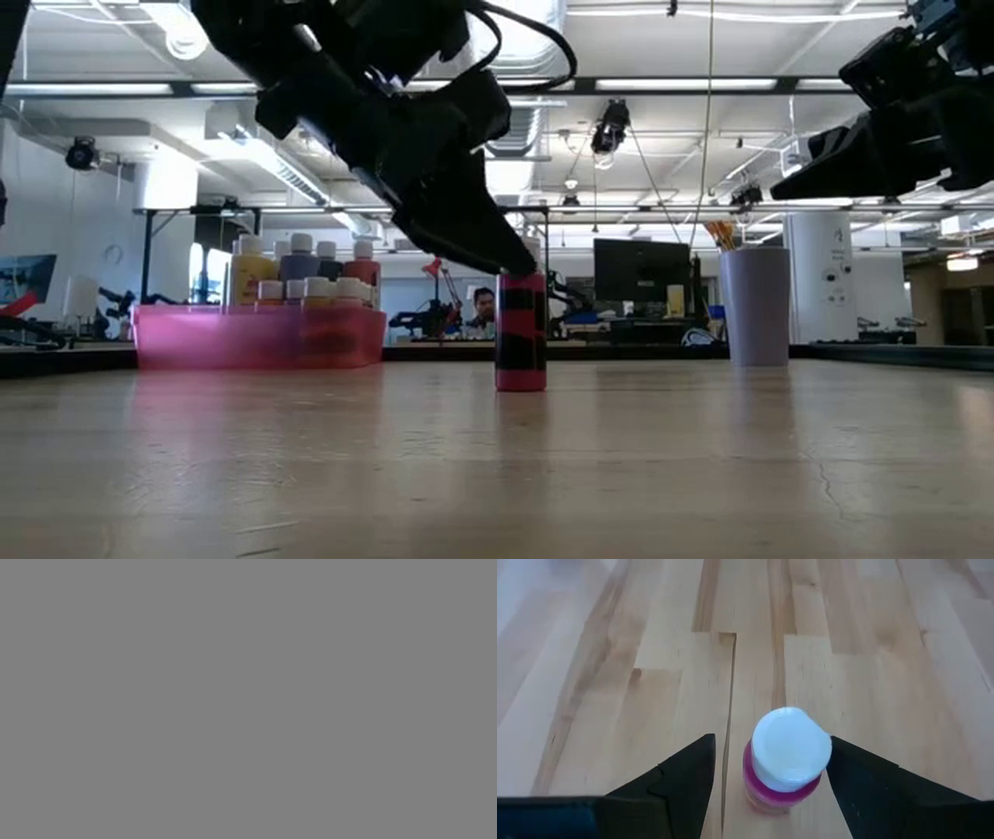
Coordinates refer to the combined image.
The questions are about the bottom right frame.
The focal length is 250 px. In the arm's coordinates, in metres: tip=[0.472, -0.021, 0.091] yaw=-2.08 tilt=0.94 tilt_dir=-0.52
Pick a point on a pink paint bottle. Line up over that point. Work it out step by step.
Pink paint bottle: at (782, 763)
Spot straight below the gripper: (770, 745)
Gap right in the picture ≈ 0.001 m
Gap up in the picture ≈ -0.017 m
Picture right, in the arm's axes = (cos(yaw), sin(yaw)) = (cos(-2.08), sin(-2.08)) = (-0.487, -0.873)
Picture up, in the arm's axes = (-sin(yaw), cos(yaw)) = (0.873, -0.487)
Move = gap right * picture right + gap up * picture up = 0.001 * (-0.487, -0.873) + (-0.017) * (0.873, -0.487) = (-0.015, 0.007) m
Target = tip + move = (0.472, -0.021) + (-0.015, 0.007) = (0.457, -0.014) m
Length of the move = sqrt((-0.015)^2 + 0.007^2) = 0.017 m
Lined up before the move (within 0.02 m)? 0.017 < 0.02, so yes
